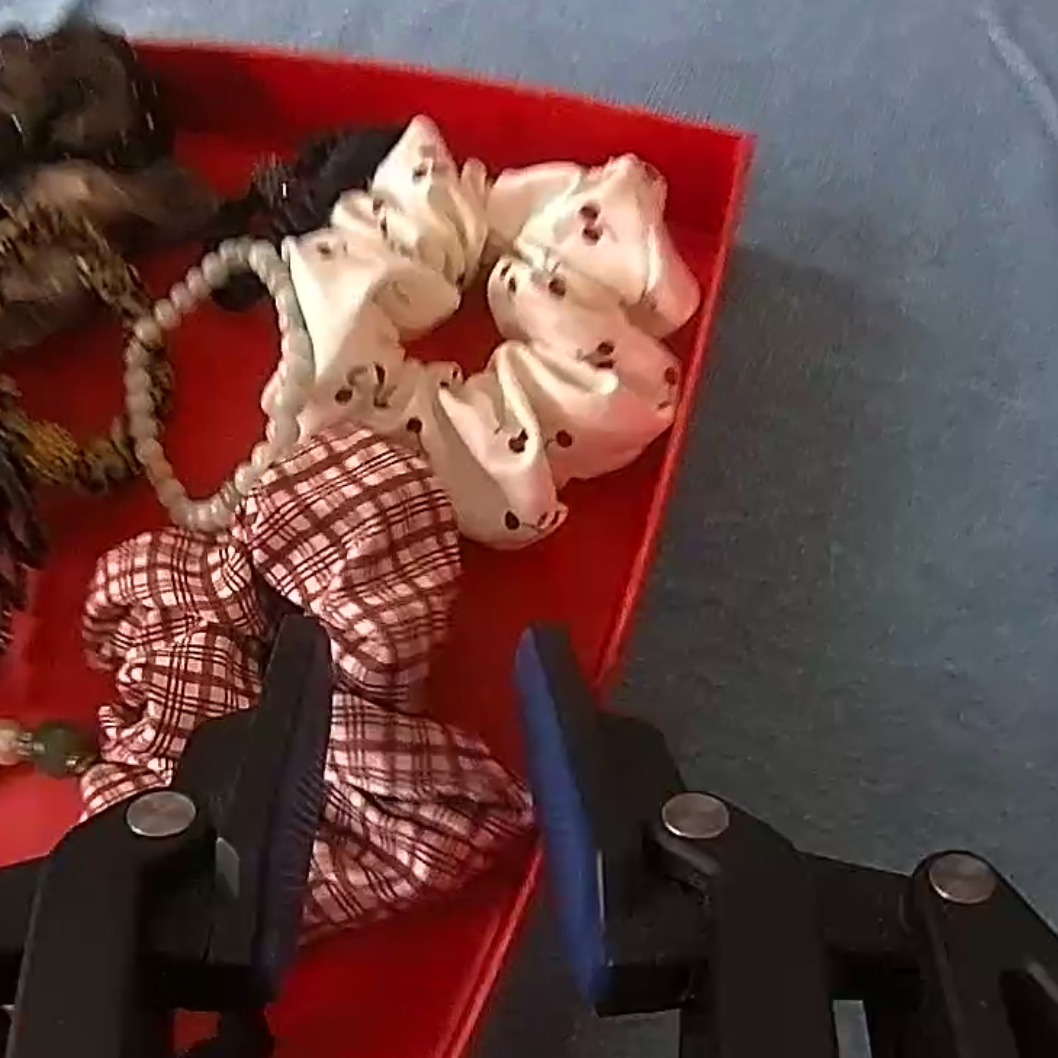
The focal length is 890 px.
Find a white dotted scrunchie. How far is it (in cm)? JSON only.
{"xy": [589, 277], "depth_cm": 16.4}
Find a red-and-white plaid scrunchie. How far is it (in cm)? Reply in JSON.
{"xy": [347, 526], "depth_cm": 14.3}
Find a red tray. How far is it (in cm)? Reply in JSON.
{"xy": [379, 1018], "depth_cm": 13.1}
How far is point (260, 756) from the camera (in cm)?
8.9
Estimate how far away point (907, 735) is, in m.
0.145
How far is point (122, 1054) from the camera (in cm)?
4.9
